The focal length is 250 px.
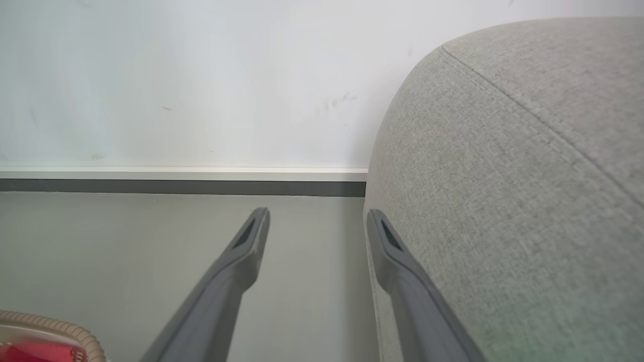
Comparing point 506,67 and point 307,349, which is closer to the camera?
point 506,67

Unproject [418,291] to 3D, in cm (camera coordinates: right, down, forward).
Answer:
(2.8, 2.6, 6.9)

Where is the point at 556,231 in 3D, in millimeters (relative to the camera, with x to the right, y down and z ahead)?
(79, 10, 78)

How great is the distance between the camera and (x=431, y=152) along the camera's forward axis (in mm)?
149

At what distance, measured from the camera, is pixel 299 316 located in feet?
1.160

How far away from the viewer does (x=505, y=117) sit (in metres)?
0.114

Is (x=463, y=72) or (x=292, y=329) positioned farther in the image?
(x=292, y=329)

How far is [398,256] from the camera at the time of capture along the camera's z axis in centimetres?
8.1

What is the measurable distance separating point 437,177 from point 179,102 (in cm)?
43.3

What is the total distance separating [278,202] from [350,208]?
0.494 ft

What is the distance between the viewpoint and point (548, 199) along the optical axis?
0.084 meters

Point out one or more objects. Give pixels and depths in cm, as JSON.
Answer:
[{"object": "seat", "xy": [503, 176], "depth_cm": 10.1}, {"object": "dark skirting", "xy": [181, 187], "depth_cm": 52.4}]

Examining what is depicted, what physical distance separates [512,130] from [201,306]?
0.460ft

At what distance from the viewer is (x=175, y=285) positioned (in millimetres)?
379

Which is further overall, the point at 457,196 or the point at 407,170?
the point at 407,170

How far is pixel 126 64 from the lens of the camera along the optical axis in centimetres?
36.1

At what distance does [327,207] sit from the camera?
505 millimetres

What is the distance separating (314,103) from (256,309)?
1.101 feet
